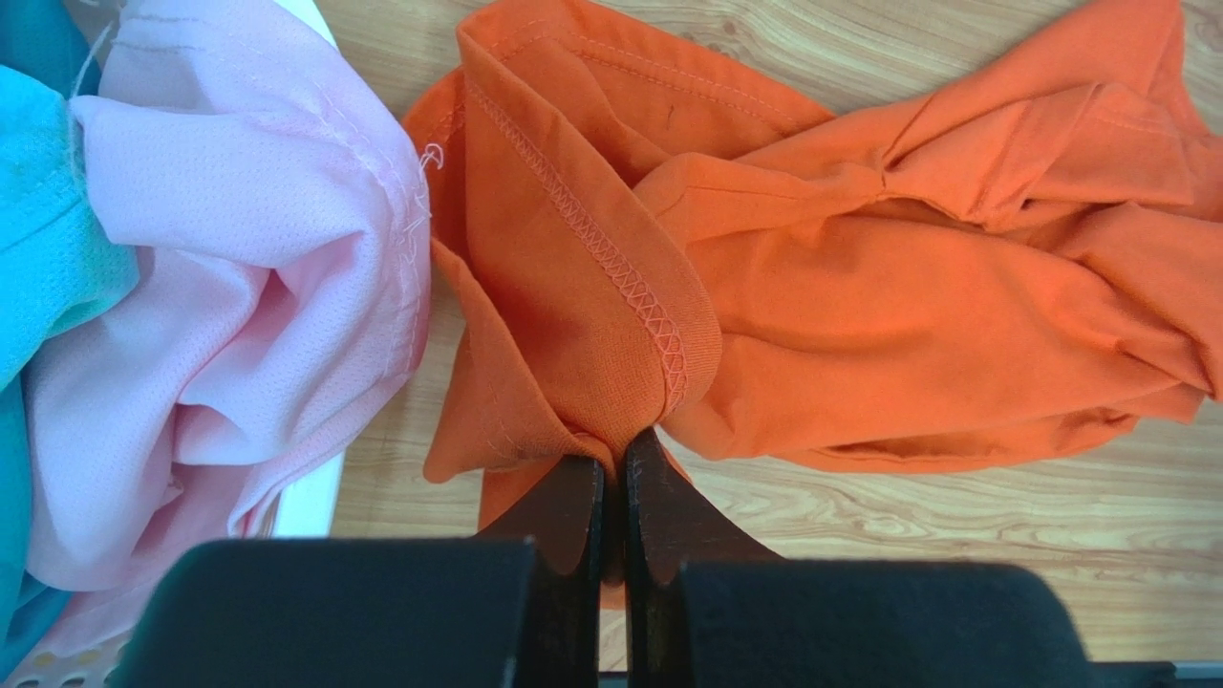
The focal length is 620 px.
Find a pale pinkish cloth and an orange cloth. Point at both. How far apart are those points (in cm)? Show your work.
Pale pinkish cloth: pixel (210, 390), depth ≈ 13.1 cm
Orange cloth: pixel (898, 288), depth ≈ 27.2 cm
Difference across the image ≈ 21.3 cm
Depth difference = 27.2 - 13.1 = 14.1 cm
Straight-line distance = √(difference across the image² + depth difference²) = √(21.3² + 14.1²) = 25.5 cm
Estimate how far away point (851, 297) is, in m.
0.266
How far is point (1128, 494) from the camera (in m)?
0.357
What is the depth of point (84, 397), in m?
0.139
